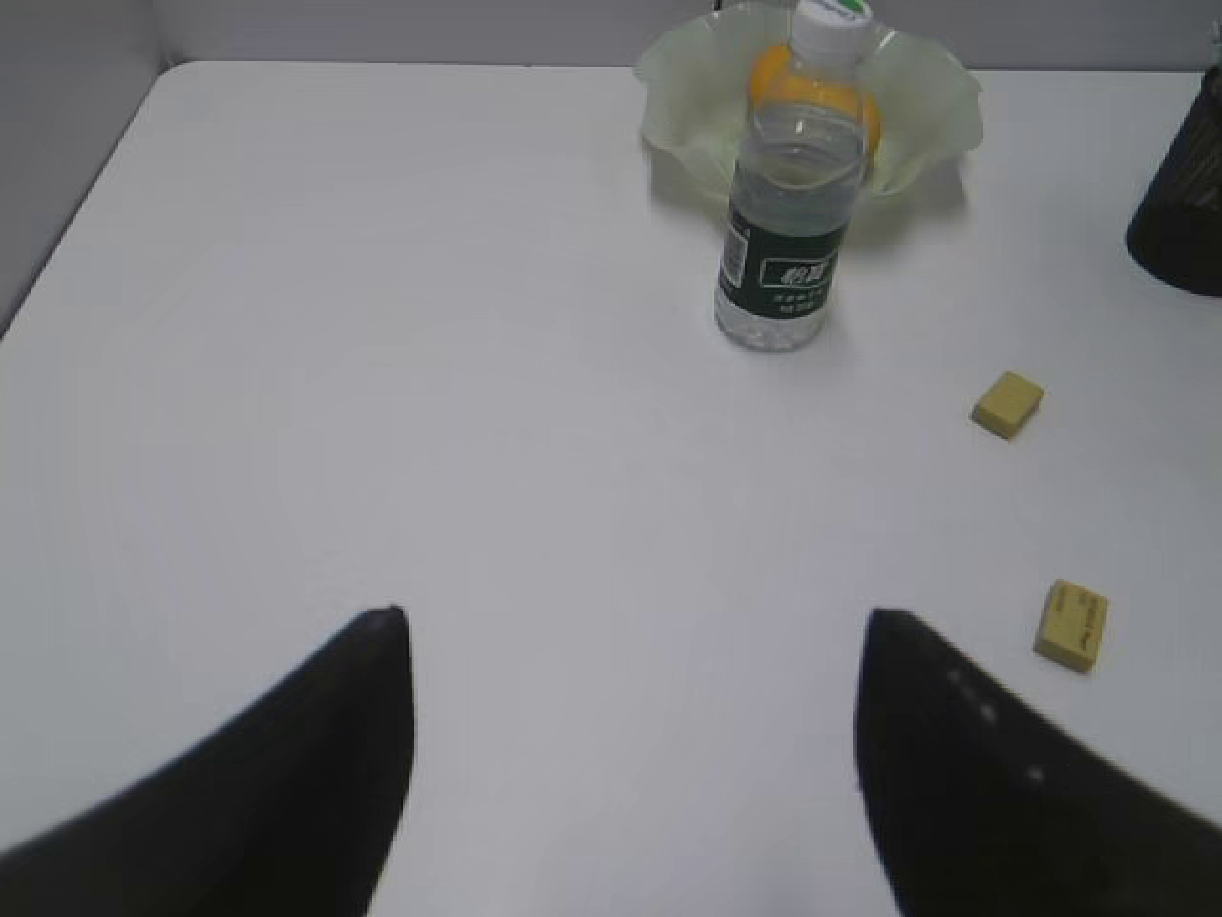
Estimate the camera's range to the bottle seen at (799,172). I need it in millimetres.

423 millimetres.

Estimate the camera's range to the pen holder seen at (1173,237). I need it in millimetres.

535 millimetres.

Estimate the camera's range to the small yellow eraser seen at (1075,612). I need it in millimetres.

386 millimetres.

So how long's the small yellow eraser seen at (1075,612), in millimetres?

33 millimetres.

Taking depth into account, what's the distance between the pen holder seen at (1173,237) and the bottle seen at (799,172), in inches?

10.2 inches.

